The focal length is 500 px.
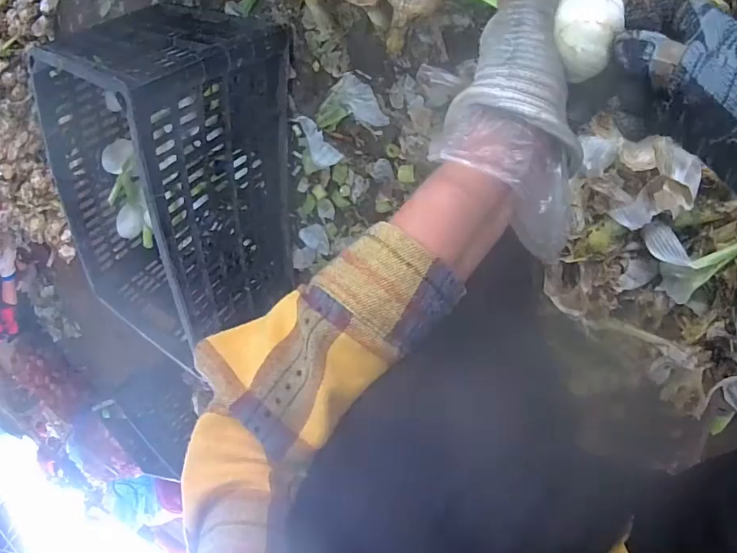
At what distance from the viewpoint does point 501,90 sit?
0.713 feet

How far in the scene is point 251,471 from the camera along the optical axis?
0.226m

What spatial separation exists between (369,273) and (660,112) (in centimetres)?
17.6

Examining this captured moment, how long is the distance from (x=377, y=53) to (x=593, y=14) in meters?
0.333

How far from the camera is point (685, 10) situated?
184 millimetres

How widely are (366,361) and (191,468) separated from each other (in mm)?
113

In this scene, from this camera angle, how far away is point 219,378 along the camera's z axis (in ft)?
0.811

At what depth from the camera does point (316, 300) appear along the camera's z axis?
25.7cm

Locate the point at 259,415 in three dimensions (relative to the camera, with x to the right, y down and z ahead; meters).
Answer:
(-0.055, 0.068, 0.233)

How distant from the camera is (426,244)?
0.811 feet

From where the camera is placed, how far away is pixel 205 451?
0.237m

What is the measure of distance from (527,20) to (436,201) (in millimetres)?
102

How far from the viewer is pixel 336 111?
56.3cm

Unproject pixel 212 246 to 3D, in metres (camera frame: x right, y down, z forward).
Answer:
(-0.196, -0.036, 0.595)

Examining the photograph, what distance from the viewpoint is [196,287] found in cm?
58.5

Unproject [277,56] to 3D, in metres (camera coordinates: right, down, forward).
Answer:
(-0.117, -0.256, 0.541)

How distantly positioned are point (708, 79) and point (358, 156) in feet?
1.521
